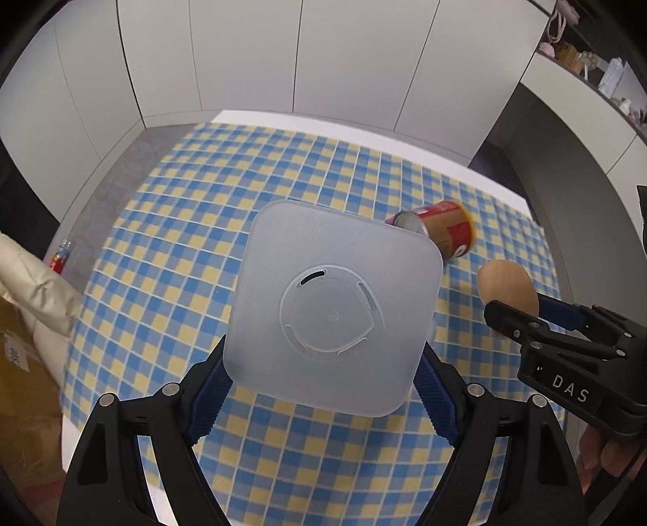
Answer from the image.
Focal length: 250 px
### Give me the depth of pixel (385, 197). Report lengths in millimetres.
254 millimetres.

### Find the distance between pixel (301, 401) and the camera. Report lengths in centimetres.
9.1 centimetres.

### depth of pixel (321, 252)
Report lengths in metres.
0.090 metres.

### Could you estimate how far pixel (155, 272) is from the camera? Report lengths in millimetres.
186 millimetres.

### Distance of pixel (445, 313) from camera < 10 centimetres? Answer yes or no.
No.

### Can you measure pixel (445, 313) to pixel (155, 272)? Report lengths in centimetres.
26.3 centimetres.

